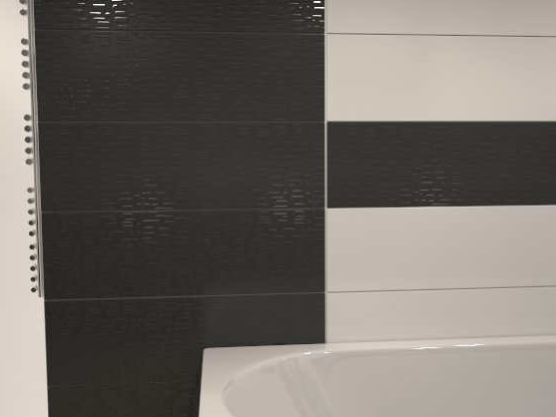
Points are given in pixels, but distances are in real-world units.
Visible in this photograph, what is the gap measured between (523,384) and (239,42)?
145 cm

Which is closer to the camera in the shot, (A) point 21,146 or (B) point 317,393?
(B) point 317,393

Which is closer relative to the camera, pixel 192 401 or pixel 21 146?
pixel 192 401

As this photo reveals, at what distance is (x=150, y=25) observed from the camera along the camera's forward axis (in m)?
2.78

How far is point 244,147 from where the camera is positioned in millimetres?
2839

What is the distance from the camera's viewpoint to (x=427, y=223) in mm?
2904

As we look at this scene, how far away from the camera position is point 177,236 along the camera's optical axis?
286 centimetres

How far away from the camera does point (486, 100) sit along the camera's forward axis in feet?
9.43

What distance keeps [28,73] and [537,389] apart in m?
1.93

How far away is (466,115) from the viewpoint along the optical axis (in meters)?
2.87

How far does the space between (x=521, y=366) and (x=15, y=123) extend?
2397 mm

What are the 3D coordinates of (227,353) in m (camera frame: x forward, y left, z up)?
(2.82, 0.16, -0.46)

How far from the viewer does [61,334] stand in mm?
2866

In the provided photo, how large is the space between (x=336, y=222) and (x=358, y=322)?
34cm

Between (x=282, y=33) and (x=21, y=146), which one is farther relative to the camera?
(x=21, y=146)

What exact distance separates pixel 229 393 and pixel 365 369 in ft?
1.81

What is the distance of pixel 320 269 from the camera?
2.90 metres

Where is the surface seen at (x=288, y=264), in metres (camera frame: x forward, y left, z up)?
(2.89, -0.04, -0.18)

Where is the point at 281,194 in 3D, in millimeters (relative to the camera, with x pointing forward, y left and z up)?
(2863, -14, 47)

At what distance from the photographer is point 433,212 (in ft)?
9.52

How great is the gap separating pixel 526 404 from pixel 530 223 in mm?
601
